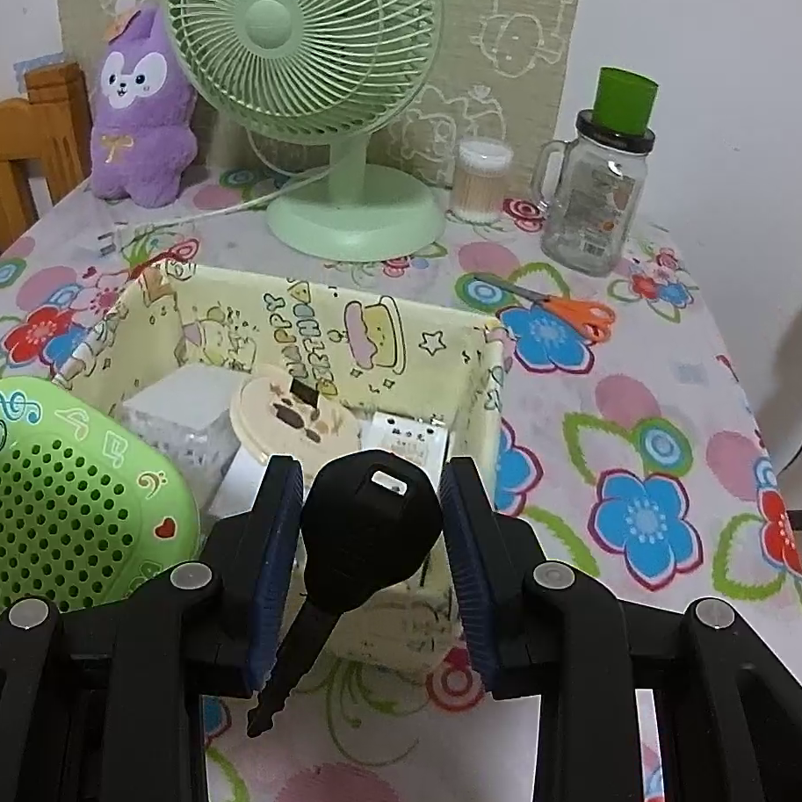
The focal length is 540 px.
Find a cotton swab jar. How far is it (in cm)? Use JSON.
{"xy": [480, 178], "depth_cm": 50.3}
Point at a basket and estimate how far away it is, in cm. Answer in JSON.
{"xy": [375, 314], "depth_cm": 27.7}
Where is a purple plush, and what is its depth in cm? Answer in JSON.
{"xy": [142, 112], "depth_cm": 48.2}
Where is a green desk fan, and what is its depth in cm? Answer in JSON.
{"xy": [305, 25], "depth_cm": 30.3}
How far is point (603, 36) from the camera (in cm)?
45.7
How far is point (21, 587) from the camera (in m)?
0.102
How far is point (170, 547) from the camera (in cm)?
11.4
